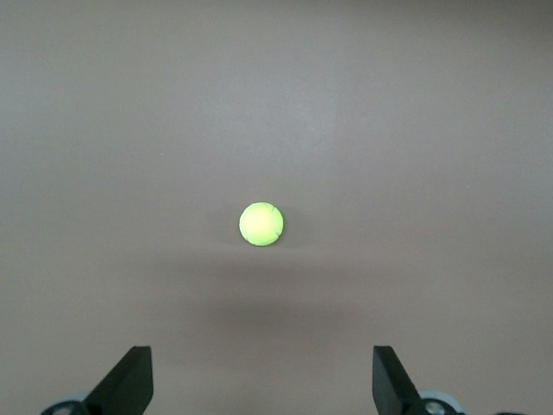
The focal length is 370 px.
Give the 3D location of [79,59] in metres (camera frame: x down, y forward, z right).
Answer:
(-0.230, 0.586, -0.305)

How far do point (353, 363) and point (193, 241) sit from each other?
33.3 cm

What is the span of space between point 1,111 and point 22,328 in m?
0.353

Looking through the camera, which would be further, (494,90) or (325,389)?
(325,389)

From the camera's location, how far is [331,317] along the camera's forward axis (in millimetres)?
608

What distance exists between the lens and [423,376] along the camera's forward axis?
0.612 metres

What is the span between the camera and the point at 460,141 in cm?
58.1

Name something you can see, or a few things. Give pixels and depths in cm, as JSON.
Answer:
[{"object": "ball", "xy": [262, 224], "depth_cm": 55.0}]

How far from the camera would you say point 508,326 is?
1.973 ft

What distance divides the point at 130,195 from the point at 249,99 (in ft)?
0.795

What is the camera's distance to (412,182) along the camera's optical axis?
588 mm

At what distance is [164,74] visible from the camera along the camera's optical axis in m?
0.584

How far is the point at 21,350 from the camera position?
626 mm

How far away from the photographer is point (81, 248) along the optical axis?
2.001ft

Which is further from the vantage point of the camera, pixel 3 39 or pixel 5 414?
pixel 5 414

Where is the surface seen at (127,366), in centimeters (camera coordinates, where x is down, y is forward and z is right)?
(5.6, 13.2, -5.3)

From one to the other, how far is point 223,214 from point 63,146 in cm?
27.4
